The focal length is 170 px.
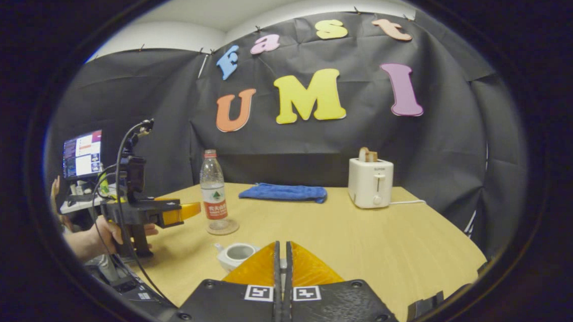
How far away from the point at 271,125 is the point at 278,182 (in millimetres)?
341

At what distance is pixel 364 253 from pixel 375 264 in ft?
0.135

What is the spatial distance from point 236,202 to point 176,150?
0.770m

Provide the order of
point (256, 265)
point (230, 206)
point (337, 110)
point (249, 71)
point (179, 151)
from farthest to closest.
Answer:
point (179, 151)
point (249, 71)
point (337, 110)
point (230, 206)
point (256, 265)

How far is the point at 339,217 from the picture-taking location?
1.380ft

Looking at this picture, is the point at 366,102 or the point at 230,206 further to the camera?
the point at 366,102

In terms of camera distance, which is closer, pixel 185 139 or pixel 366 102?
pixel 366 102

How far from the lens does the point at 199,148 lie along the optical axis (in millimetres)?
1041

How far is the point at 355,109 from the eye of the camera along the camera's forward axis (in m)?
0.637

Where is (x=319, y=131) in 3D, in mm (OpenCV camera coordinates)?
(153, -155, 723)

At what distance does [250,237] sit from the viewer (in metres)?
0.333

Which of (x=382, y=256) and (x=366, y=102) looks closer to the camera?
(x=382, y=256)

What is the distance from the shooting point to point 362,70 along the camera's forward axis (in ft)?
1.935

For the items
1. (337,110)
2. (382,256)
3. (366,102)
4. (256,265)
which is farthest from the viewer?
(337,110)

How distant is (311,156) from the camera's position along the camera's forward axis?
746 millimetres

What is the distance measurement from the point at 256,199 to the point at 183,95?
112.4 cm

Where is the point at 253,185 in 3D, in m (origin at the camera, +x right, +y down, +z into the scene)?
(-0.183, 0.149, 0.861)

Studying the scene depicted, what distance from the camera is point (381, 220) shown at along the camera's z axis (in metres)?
0.365

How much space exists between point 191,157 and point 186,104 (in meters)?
0.494

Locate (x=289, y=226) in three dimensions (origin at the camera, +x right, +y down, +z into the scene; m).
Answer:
(0.007, 0.195, 0.394)

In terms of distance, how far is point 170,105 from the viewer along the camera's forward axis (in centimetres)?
92.7

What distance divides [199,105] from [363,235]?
4.330 ft

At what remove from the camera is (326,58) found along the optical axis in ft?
2.214
